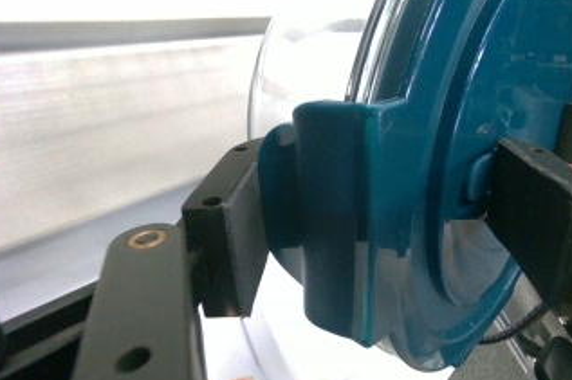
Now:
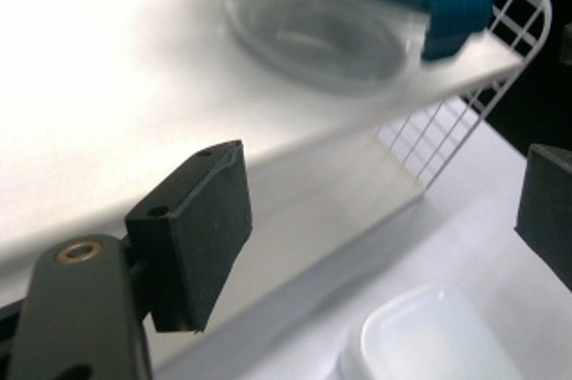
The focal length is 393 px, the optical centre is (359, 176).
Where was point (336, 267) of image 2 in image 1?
hidden
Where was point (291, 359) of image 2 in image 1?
hidden
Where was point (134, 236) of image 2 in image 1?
on the gripper
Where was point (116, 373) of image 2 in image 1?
on the gripper
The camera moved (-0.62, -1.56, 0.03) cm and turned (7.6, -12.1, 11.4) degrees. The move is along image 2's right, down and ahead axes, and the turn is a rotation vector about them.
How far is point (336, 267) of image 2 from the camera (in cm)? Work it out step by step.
Match in image 1: hidden, so can't triangulate
Depth: about 37.7 cm
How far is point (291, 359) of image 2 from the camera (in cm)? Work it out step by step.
Match in image 1: hidden, so can't triangulate
Depth: about 31.2 cm
